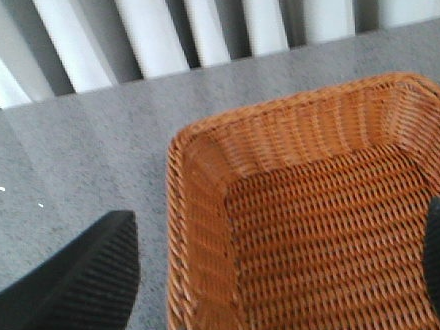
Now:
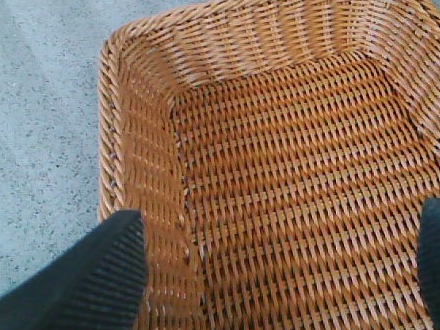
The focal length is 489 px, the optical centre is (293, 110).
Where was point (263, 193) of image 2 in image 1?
[307, 275]
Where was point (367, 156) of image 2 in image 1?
[402, 241]
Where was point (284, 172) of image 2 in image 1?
[326, 255]
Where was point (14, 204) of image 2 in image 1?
hidden
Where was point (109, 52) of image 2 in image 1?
[175, 148]
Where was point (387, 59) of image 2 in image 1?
[418, 151]
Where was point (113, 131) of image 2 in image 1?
[179, 218]
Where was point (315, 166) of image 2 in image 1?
[354, 250]
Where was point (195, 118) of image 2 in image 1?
[246, 205]
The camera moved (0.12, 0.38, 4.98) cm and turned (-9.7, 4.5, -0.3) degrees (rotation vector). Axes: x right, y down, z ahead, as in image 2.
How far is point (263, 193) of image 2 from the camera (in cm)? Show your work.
Same point in image 1: (307, 275)
Lens distortion: small
Without the rotation = (307, 275) rotated by (9.7, -4.5, 0.3) degrees = (268, 187)
Shift in y = 187 - 193 = -6 px, too small to triangulate
Depth: about 33.3 cm
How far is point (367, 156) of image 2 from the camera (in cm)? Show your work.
Same point in image 1: (402, 241)
Lens distortion: small
Without the rotation = (402, 241) rotated by (9.7, -4.5, 0.3) degrees = (359, 155)
Shift in x = 359 - 367 = -8 px, too small to triangulate
Depth: about 34.6 cm
